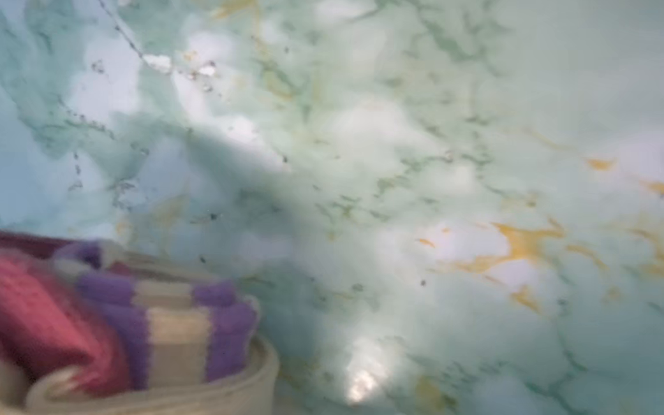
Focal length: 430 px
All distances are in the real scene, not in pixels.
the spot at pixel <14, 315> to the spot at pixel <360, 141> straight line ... 72 mm
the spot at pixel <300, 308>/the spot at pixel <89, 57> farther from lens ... the spot at pixel <89, 57>
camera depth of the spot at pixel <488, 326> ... 86 mm
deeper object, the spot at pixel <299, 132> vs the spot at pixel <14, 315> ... the spot at pixel <299, 132>
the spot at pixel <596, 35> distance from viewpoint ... 80 mm
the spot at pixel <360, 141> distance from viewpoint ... 99 mm
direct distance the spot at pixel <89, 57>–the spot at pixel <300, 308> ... 98 mm
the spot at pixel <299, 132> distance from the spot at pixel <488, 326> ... 60 mm
